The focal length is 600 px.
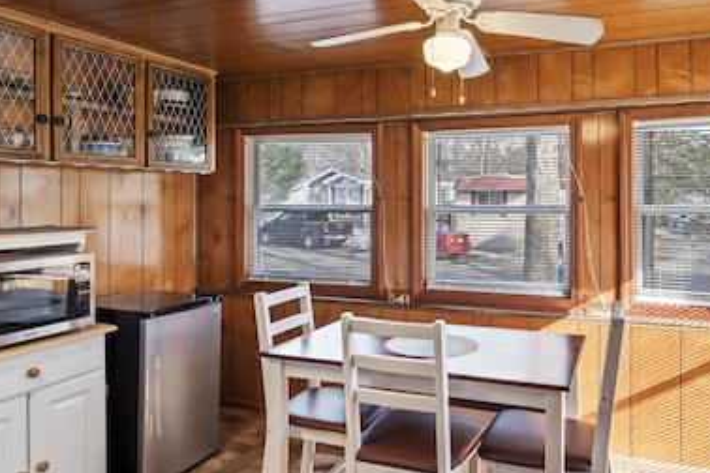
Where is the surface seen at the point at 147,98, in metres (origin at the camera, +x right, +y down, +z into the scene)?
(-1.16, -0.79, 3.58)

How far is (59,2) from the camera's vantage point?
2744 mm

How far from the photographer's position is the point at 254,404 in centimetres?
429

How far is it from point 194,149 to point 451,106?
1.62 m

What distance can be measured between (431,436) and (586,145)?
182 centimetres

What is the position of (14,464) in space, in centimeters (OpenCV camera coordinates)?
(-131, 88, 258)

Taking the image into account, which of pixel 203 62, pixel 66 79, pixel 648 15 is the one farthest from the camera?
pixel 203 62

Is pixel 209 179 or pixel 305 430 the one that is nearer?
pixel 305 430

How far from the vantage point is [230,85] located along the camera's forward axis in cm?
431

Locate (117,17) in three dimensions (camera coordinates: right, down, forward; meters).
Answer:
(-1.09, -1.03, 2.95)

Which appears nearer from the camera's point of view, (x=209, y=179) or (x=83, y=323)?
(x=83, y=323)

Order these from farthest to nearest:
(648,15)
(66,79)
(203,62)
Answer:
(203,62) → (66,79) → (648,15)

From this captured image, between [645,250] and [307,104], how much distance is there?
7.57ft

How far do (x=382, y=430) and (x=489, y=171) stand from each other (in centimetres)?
172

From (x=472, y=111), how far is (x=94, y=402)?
243 centimetres

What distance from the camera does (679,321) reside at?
118 inches

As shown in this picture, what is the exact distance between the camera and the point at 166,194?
4181 millimetres

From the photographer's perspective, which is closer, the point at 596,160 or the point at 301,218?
the point at 596,160

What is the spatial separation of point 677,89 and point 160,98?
2907 mm

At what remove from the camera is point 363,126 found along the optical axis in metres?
3.87

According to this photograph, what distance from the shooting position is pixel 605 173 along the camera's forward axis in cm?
316

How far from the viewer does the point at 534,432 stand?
2382mm

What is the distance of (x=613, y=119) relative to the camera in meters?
3.13
